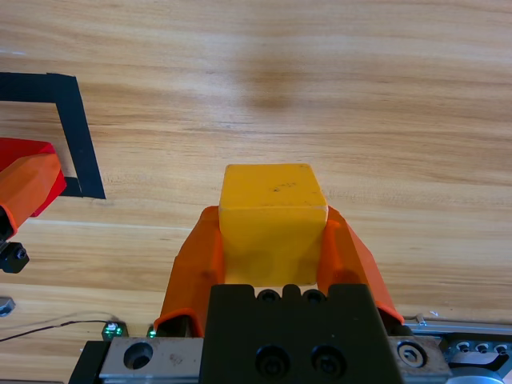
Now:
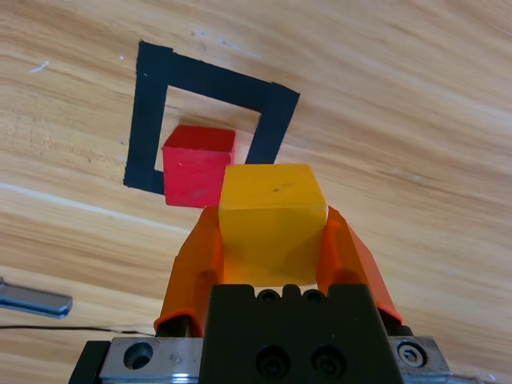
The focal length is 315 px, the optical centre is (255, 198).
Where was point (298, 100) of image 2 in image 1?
[78, 82]
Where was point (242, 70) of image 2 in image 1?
[17, 69]
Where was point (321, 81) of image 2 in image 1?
[85, 59]
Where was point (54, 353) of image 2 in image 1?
[27, 347]
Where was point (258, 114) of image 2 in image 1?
[54, 105]
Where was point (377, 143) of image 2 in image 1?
[170, 103]
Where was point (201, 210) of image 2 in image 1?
[61, 201]
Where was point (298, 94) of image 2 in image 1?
[74, 78]
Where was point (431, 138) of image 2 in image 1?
[217, 83]
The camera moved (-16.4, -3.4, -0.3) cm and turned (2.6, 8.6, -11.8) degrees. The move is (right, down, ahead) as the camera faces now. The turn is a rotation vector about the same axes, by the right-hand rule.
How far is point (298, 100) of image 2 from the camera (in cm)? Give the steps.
Same point in image 1: (78, 82)
Lens distortion: small
Without the rotation = (78, 82) rotated by (-2.6, -8.6, 11.8) degrees = (44, 46)
Disparity in x = 44 - 298 = -254 px
Pixels from centre = 44 - 255 = -211 px
Depth = (focal length * move right - pixels from centre * move ahead) / disparity = (315 * (-16.4) - (-211) * (-0.3)) / (-254) = (-5166 - 63.3) / (-254) = -5229.3 / (-254) = 20.6 cm
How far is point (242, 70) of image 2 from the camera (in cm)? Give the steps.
Same point in image 1: (17, 69)
Lens distortion: small
Without the rotation = (17, 69) rotated by (-2.6, -8.6, 11.8) degrees = (-25, 14)
Disparity in x = -25 - 242 = -267 px
Pixels from centre = -25 - 255 = -280 px
Depth = (focal length * move right - pixels from centre * move ahead) / disparity = (315 * (-16.4) - (-280) * (-0.3)) / (-267) = (-5166 - 84) / (-267) = -5250 / (-267) = 19.7 cm
